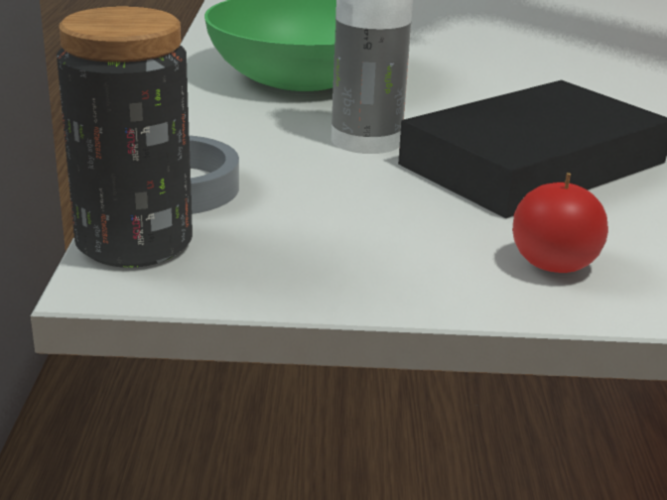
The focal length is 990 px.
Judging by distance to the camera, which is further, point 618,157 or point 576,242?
point 618,157

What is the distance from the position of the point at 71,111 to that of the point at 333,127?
0.287 meters

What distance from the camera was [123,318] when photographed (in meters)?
0.585

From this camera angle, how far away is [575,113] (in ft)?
2.660

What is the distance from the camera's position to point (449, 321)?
1.945 ft

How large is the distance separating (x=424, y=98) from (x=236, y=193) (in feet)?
0.927

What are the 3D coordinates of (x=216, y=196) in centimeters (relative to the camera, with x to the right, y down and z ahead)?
(-8.5, -3.9, 71.5)

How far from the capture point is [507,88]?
3.226 ft

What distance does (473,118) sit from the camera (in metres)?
0.792

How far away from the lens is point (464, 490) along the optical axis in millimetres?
1427

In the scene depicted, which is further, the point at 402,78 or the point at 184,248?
the point at 402,78

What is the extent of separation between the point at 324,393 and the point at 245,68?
0.812 m

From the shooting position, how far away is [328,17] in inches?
41.17

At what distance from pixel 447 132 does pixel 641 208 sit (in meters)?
0.157

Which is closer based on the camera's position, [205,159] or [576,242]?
[576,242]

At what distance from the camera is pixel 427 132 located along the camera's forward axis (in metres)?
0.763

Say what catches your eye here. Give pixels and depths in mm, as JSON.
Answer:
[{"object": "jar", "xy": [126, 134], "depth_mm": 588}, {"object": "bowl", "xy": [279, 27], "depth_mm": 1043}, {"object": "box", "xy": [532, 143], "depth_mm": 749}]

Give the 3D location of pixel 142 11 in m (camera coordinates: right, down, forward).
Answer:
(-0.119, -0.149, 0.615)
